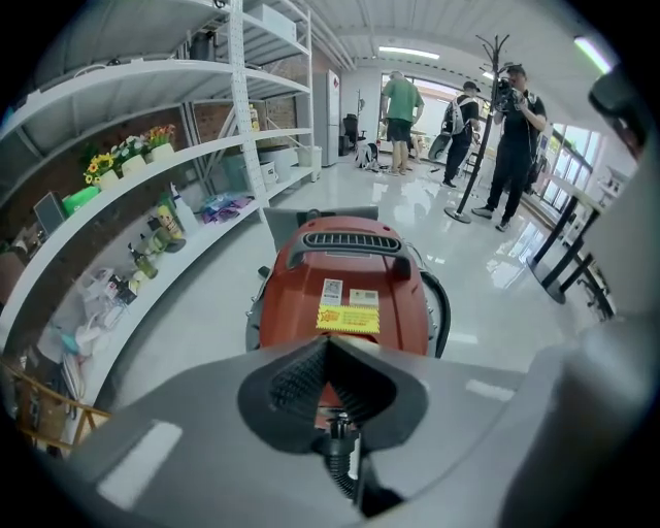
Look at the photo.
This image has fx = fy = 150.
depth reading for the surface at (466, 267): 29.4 inches.
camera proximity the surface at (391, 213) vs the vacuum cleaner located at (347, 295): The vacuum cleaner located at (347, 295).
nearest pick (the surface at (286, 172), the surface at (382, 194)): The surface at (286, 172).
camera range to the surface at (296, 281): 6.2 inches.
